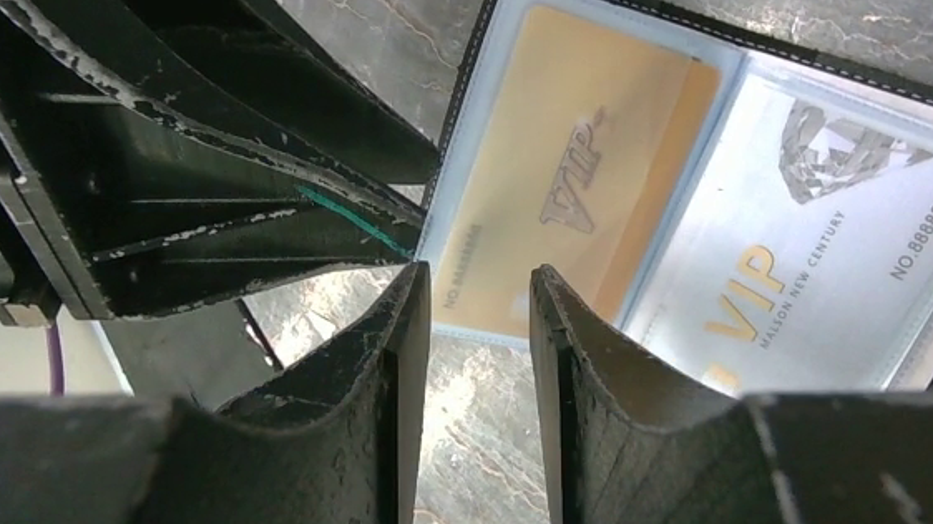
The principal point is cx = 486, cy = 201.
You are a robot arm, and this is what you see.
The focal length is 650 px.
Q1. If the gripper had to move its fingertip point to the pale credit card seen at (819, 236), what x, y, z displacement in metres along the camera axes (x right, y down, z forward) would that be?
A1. (0.080, -0.009, 0.002)

